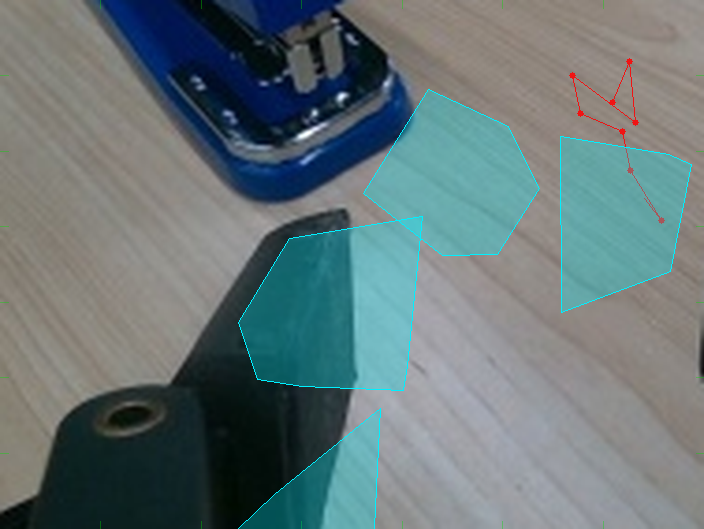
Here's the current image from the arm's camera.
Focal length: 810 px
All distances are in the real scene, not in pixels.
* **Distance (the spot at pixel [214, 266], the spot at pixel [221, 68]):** 0.059 metres
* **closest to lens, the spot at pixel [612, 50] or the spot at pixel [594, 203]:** The spot at pixel [594, 203]
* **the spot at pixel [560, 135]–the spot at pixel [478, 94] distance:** 0.029 metres
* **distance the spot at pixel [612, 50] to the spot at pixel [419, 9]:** 0.066 metres
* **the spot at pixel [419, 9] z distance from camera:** 0.268 metres
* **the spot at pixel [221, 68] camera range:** 0.235 metres
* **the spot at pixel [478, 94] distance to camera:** 0.242 metres
